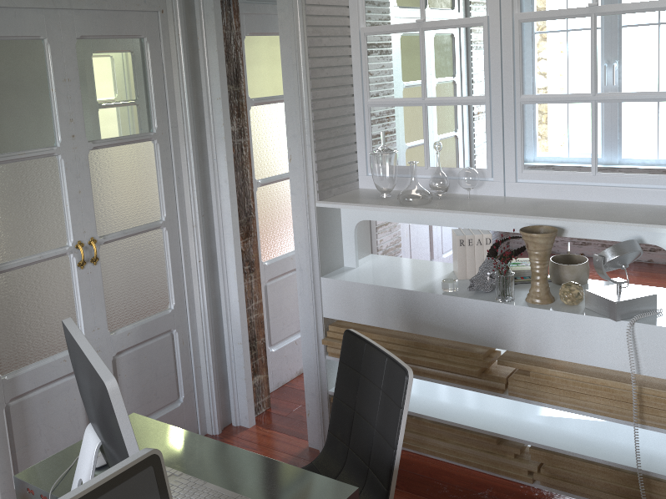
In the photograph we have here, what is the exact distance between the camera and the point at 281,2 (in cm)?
311

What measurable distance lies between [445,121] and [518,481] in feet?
4.94

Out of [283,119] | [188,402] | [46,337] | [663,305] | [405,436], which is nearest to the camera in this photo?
[663,305]

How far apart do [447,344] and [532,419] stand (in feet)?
1.50

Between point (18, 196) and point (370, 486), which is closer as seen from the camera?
point (370, 486)

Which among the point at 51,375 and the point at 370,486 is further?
the point at 51,375

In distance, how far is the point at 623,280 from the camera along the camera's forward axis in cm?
268

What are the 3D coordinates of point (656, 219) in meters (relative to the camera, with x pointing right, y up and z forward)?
(1.11, 0.10, 2.53)

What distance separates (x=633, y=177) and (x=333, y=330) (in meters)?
1.44

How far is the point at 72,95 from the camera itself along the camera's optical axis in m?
2.97

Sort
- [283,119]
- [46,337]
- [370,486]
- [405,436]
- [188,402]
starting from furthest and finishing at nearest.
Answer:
1. [283,119]
2. [188,402]
3. [405,436]
4. [46,337]
5. [370,486]

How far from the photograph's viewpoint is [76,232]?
121 inches

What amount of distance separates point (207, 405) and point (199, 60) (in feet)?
5.58

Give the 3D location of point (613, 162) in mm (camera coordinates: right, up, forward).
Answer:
(1083, 337, 2836)

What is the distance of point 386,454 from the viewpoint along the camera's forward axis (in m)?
2.24

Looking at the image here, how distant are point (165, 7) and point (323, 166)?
1036 mm

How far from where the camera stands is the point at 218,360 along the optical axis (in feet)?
12.4

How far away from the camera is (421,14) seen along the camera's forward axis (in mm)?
3128

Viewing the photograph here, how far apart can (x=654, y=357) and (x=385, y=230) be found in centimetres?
259

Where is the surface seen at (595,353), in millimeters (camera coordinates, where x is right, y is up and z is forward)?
(945, -372, 2702)

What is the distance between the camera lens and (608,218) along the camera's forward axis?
2.60 meters

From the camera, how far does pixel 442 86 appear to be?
125 inches

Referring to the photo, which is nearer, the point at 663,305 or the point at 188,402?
the point at 663,305
